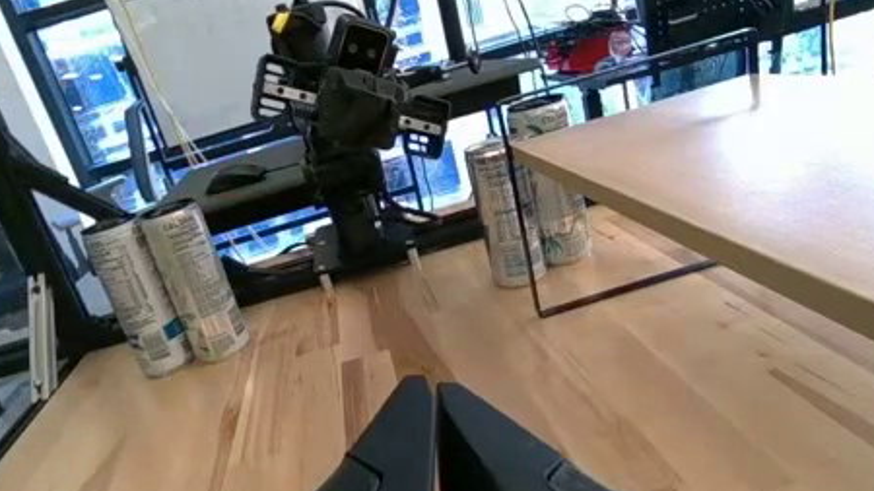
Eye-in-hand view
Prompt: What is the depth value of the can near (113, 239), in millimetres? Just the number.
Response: 581

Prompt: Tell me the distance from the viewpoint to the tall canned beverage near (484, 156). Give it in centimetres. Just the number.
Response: 56.3

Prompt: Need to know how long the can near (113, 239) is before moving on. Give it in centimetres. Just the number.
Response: 15.9

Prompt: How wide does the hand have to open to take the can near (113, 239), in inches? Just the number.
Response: 2.1

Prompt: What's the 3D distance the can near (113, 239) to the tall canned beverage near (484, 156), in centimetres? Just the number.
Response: 34.8

